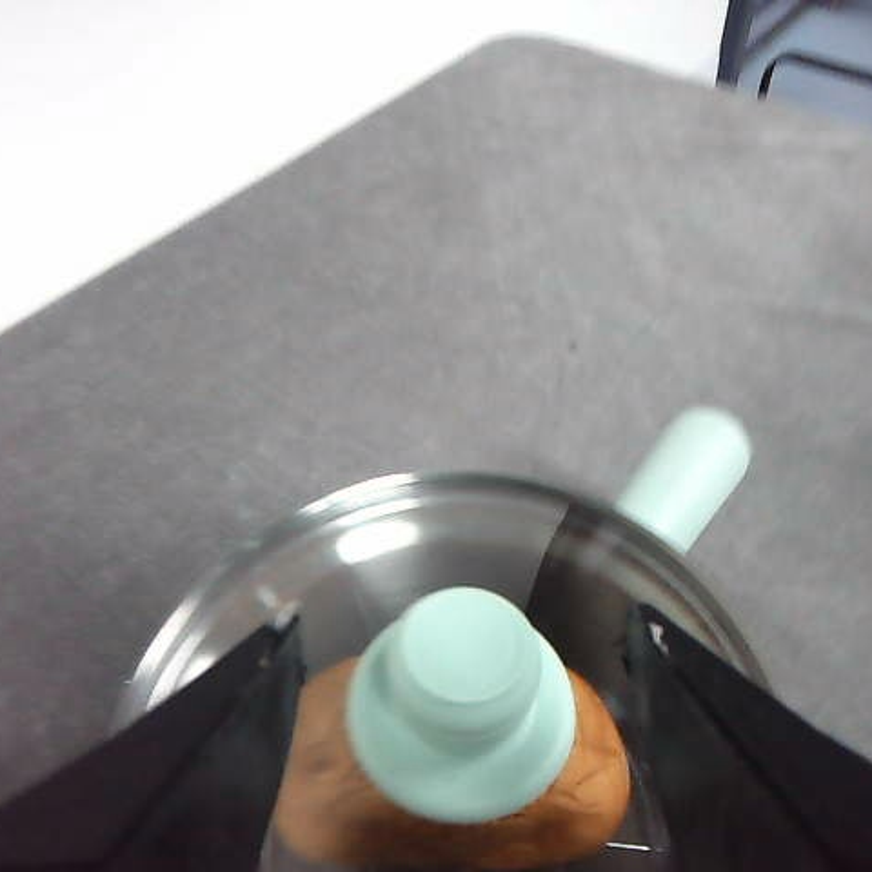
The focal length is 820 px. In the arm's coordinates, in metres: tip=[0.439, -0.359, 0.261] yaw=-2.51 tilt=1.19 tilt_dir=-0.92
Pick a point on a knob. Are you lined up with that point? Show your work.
Knob: pixel (464, 700)
Where the gripper would land, going straight down: (487, 825)
Error right in the image ~ -0.004 m
Error up in the image ~ 0.014 m
Image right, in the arm's axes = (cos(yaw), sin(yaw)) = (cos(-2.51), sin(-2.51)) = (-0.807, -0.590)
Image up, in the arm's axes = (-sin(yaw), cos(yaw)) = (0.590, -0.807)
Move = error right * image right + error up * image up = -0.004 * (-0.807, -0.590) + 0.014 * (0.590, -0.807) = (0.011, -0.009) m
New position = tip + move = (0.439, -0.359) + (0.011, -0.009) = (0.450, -0.368) m
Length of the move = sqrt(0.011**2 + (-0.009)**2) = 0.014 m
Lined up (within 0.02 m)? 0.014 < 0.02, so yes
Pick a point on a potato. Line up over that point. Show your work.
Potato: pixel (587, 787)
Where the gripper would land, going straight down: (487, 825)
Error right in the image ~ 0.023 m
Error up in the image ~ 0.016 m
Image right, in the arm's axes = (cos(yaw), sin(yaw)) = (cos(-2.51), sin(-2.51)) = (-0.807, -0.590)
Image up, in the arm's axes = (-sin(yaw), cos(yaw)) = (0.590, -0.807)
Move = error right * image right + error up * image up = 0.023 * (-0.807, -0.590) + 0.016 * (0.590, -0.807) = (-0.009, -0.026) m
New position = tip + move = (0.439, -0.359) + (-0.009, -0.026) = (0.430, -0.385) m
Length of the move = sqrt((-0.009)**2 + (-0.026)**2) = 0.028 m
Lined up to begin with (within 0.02 m)? 0.028 >= 0.02, so no
